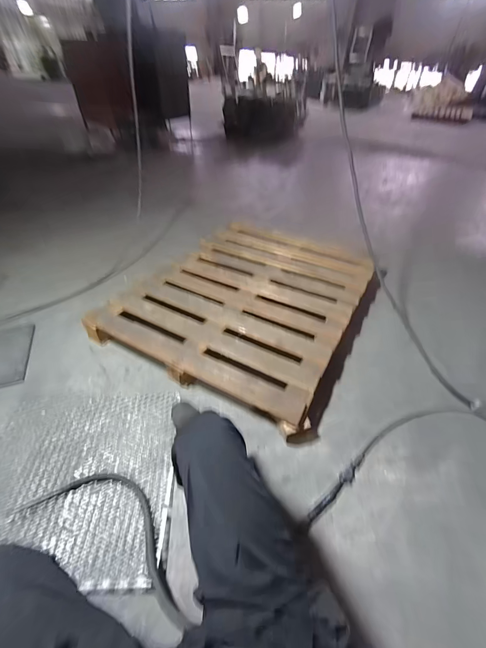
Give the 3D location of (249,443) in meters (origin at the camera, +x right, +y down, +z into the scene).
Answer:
(0.023, 0.421, 0.978)

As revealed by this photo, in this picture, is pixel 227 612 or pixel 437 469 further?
pixel 437 469

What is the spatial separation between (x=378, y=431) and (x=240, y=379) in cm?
54.0

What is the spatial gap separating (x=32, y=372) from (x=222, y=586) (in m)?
1.122

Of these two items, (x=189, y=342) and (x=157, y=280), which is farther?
(x=157, y=280)

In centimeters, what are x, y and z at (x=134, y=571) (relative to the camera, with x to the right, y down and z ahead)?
(-27.4, 62.5, 69.9)

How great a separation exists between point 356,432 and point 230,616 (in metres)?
0.745

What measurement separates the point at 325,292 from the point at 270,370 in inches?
23.17

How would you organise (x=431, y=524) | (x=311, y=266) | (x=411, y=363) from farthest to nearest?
1. (x=311, y=266)
2. (x=411, y=363)
3. (x=431, y=524)

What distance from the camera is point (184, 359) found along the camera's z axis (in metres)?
1.060

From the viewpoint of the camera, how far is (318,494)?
2.795ft

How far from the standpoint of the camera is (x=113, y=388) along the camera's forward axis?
43.34 inches

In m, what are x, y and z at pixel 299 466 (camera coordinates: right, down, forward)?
(0.189, 0.474, 0.918)

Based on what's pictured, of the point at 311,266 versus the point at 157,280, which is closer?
the point at 157,280

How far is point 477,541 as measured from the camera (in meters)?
0.774

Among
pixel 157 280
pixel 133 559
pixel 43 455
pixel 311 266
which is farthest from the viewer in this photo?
pixel 311 266

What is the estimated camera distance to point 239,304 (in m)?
1.335

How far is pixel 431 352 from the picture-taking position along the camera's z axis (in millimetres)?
1350

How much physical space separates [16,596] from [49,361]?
3.215 feet

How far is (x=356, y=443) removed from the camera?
3.219 feet

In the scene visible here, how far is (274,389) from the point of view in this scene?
101.0cm

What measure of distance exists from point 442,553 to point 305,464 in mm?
420

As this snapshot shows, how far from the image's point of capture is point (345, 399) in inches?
43.71
